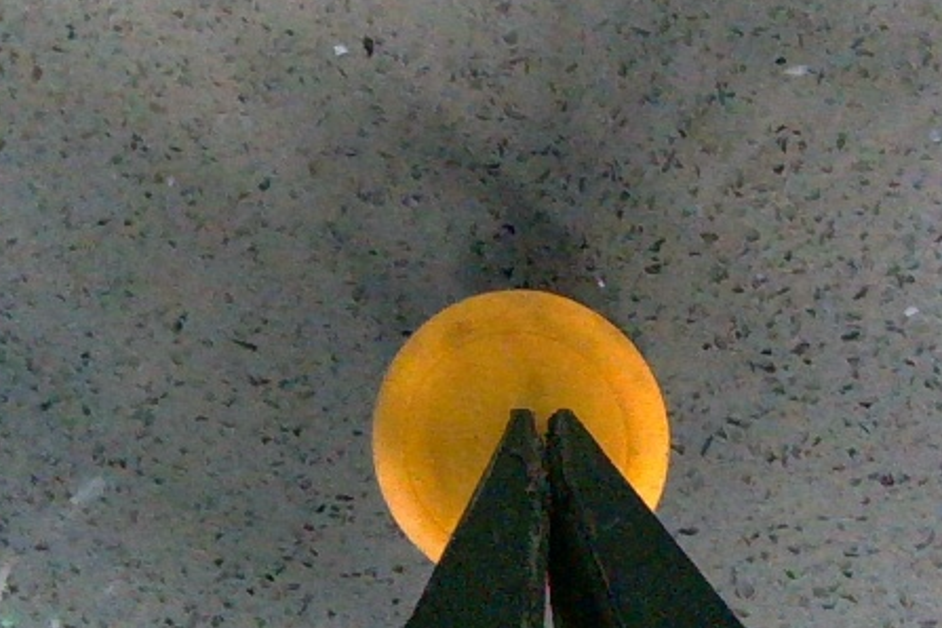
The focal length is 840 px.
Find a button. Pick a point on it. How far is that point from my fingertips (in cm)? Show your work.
Where the fingertips would meet: at (540, 439), depth ~ 10.0 cm
Button: at (475, 378), depth ~ 10.1 cm
Forward = object depth - fingertip depth = 10.1 - 10.0 = 0.1 cm
Right of the fingertips ~ -0.8 cm
Down from the fingertips ~ -0.7 cm
Distance = sqrt(forward**2 + right**2 + down**2) = sqrt(0.1**2 + (-0.8)**2 + (-0.7)**2) = 1.1 cm
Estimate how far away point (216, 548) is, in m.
0.169
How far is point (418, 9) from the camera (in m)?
0.174
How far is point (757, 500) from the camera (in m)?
0.159
